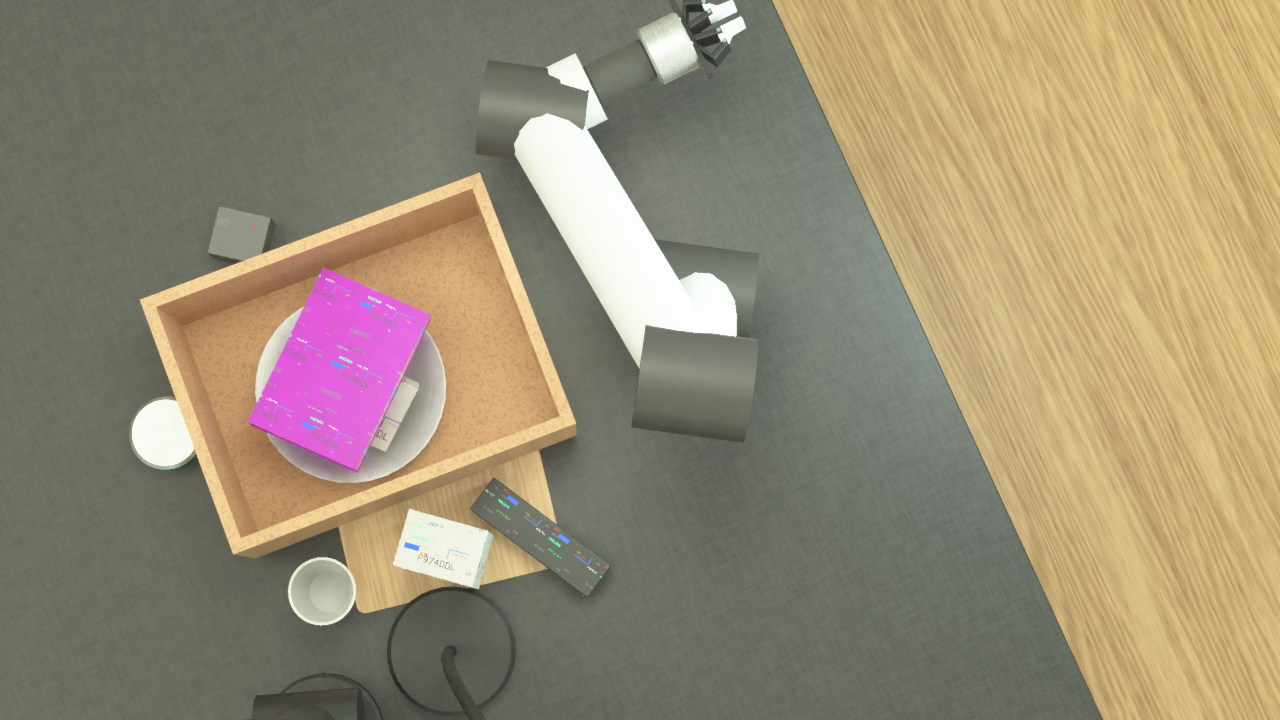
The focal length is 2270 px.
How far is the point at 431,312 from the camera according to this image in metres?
2.678

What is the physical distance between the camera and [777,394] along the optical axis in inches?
105.55

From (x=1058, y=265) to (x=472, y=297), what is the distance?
4.221ft

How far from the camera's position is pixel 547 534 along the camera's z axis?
2616 millimetres

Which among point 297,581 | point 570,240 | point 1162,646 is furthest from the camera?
point 1162,646

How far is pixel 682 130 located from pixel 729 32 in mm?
254

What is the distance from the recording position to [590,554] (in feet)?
8.578

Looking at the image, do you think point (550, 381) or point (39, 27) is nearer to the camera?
point (550, 381)

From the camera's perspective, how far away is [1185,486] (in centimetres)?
359.5

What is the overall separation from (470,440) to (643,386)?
46.4 centimetres

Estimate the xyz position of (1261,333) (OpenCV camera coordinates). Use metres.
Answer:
(0.992, -0.042, 3.626)

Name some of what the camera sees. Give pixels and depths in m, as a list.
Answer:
- book [340,370]: 2.552 m
- can [161,435]: 2.622 m

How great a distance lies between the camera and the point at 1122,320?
3.622 m

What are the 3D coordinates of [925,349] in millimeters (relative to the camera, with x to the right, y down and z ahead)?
(338, -12, 2691)

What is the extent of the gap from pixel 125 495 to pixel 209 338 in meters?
0.207

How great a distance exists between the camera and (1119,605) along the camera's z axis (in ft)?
11.717

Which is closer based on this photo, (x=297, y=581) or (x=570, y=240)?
(x=570, y=240)

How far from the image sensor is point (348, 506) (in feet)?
8.150
